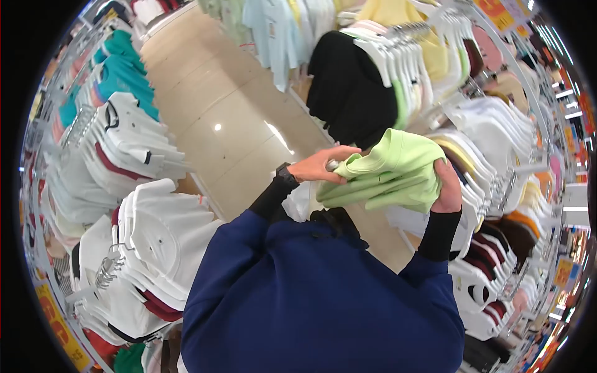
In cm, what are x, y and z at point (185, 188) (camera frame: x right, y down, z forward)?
(-101.7, -3.8, 128.2)

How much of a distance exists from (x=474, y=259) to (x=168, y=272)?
3.655 feet

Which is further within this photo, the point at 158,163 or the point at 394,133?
the point at 158,163

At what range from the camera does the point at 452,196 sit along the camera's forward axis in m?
0.217

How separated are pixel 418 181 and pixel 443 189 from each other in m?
0.052

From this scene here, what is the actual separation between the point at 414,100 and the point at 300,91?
0.944 metres

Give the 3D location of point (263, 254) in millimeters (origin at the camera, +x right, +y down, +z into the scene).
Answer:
(-101, 128, 372)

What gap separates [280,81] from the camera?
37.33 inches

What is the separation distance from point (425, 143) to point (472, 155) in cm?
51.1

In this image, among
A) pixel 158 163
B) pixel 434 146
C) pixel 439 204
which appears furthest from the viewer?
pixel 158 163

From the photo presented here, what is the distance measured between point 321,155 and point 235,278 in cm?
30.1

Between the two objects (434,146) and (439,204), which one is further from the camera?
(439,204)

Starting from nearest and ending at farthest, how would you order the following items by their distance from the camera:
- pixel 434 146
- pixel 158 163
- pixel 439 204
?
pixel 434 146, pixel 439 204, pixel 158 163

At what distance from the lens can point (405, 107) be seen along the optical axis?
19.37 inches

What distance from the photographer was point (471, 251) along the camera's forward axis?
0.581 m

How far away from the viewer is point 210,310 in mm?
200

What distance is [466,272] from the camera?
1.970ft

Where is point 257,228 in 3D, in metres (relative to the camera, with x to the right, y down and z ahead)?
(-0.121, 0.077, 0.405)

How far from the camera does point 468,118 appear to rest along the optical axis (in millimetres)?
445

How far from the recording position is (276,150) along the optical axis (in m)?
1.616

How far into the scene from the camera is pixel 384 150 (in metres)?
0.217

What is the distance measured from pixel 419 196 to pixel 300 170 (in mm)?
242

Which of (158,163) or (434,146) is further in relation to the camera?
(158,163)
